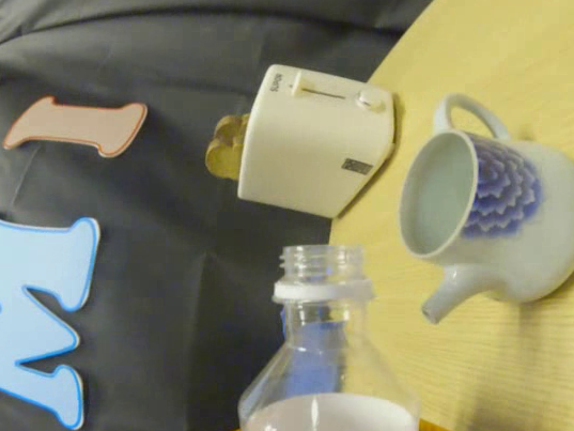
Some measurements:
In this image, the depth of the spot at (459, 249) is roughly 10 cm.
Looking at the spot at (361, 430) and the spot at (164, 305), the one further back is the spot at (164, 305).
Going straight from the spot at (569, 240) to the spot at (196, 251) covers 48 cm.
The straight-line distance between the spot at (164, 305) and the spot at (127, 321) is 7 cm.
distance from the spot at (361, 430) to the spot at (57, 123) is roughly 76 cm
The camera depth at the spot at (127, 321) is 45 cm.
